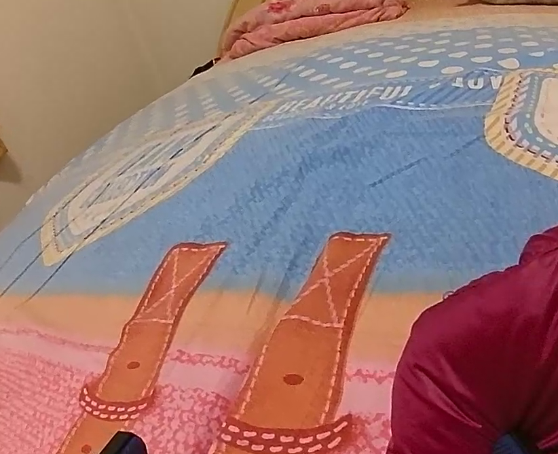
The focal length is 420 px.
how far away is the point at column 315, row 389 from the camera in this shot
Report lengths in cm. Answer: 16.1 centimeters
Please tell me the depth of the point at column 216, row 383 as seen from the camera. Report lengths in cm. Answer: 18.2 centimeters
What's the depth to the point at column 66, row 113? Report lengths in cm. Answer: 167.3 centimeters
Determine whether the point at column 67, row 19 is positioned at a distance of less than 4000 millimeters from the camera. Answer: yes
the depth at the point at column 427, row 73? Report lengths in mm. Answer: 478 millimeters
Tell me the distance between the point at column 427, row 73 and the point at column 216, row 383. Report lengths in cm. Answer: 45.1 centimeters
